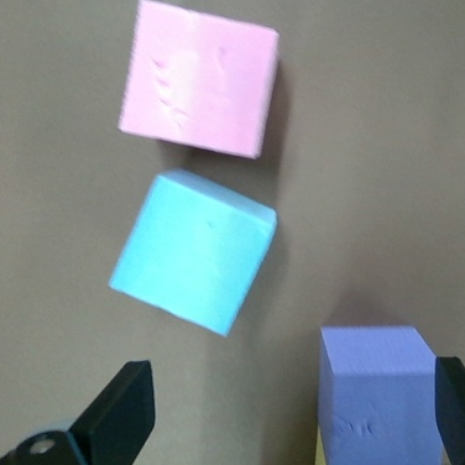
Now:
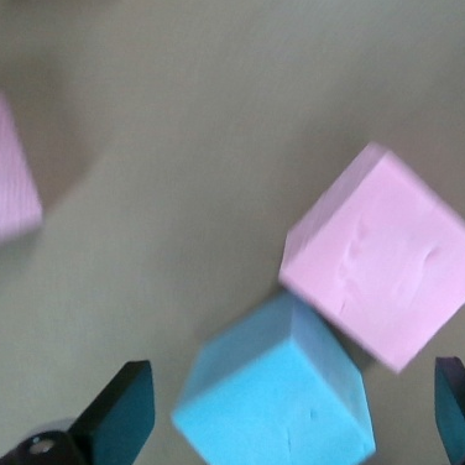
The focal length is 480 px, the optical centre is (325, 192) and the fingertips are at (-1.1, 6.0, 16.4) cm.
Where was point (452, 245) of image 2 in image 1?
[230, 38]
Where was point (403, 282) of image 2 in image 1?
[214, 87]
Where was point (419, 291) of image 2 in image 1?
[230, 87]
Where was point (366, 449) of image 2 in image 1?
[267, 229]
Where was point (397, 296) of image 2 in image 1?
[216, 100]
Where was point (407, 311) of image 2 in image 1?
[230, 107]
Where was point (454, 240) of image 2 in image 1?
[229, 33]
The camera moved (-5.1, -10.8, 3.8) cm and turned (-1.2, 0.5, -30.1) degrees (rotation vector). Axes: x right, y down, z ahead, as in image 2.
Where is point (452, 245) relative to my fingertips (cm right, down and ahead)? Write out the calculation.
In image 1: (230, 38)
Lens distortion: small
Without the rotation = (230, 38) rotated by (1.2, -0.5, 30.1) degrees = (319, -1)
Parallax in y = -1 − 245 = -246 px
Pixels from centre = -1 − 192 = -193 px
Depth = (focal length × move down − pixels from centre × move ahead) ÷ parallax = (480 × (-10.8) − (-193) × 3.8) ÷ (-246) = (-5184 − (-733.4)) ÷ (-246) = -4450.6 ÷ (-246) = 18.1 cm
Right of the camera = (x − centre x) × depth ÷ focal length = (452 − 325) × 18.1 ÷ 480 = 4.8 cm
Down from the camera = (y − centre y) × depth ÷ focal length = (245 − 192) × 18.1 ÷ 480 = 2.0 cm
From the fingertips = (right, down, depth) − fingertips = (4.8, 2.0, 18.1) − (-1.1, 6.0, 16.4) = (5.9, -4.0, 1.7) cm
Between the fingers? no
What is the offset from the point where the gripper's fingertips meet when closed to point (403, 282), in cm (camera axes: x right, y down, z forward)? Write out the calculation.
In image 1: (214, 87)
Lens distortion: small
Without the rotation = (214, 87) rotated by (1.2, -0.5, 30.1) degrees = (280, 34)
Parallax in y = 34 − 282 = -248 px
Pixels from centre = 34 − 192 = -158 px
Depth = (focal length × move down − pixels from centre × move ahead) ÷ parallax = (480 × (-10.8) − (-158) × 3.8) ÷ (-248) = (-5184 − (-600.4)) ÷ (-248) = -4583.6 ÷ (-248) = 18.5 cm
Right of the camera = (x − centre x) × depth ÷ focal length = (403 − 325) × 18.5 ÷ 480 = 3.0 cm
Down from the camera = (y − centre y) × depth ÷ focal length = (282 − 192) × 18.5 ÷ 480 = 3.5 cm
From the fingertips = (right, down, depth) − fingertips = (3.0, 3.5, 18.5) − (-1.1, 6.0, 16.4) = (4.1, -2.5, 2.1) cm
Between the fingers? no
